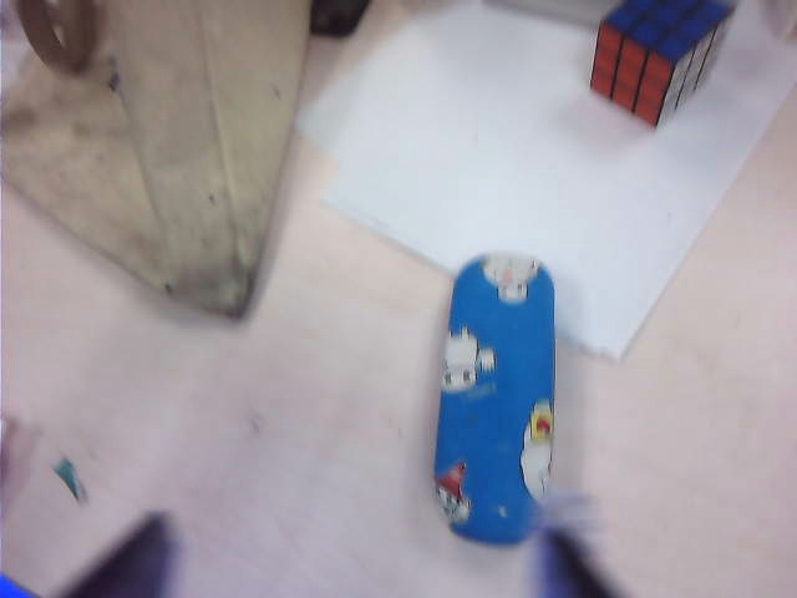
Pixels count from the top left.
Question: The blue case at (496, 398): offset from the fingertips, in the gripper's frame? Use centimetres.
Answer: 5.3 centimetres right, 12.1 centimetres down and 16.7 centimetres forward.

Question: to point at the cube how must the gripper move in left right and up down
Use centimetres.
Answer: 15.5 centimetres right and 3.1 centimetres up.

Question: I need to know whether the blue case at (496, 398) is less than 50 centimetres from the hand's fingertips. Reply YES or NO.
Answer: YES.

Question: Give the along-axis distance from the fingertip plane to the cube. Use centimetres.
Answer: 31.5 centimetres.

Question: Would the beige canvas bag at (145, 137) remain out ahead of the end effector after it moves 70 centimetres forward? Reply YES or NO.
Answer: NO.

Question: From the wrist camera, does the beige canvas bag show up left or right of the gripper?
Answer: Left.

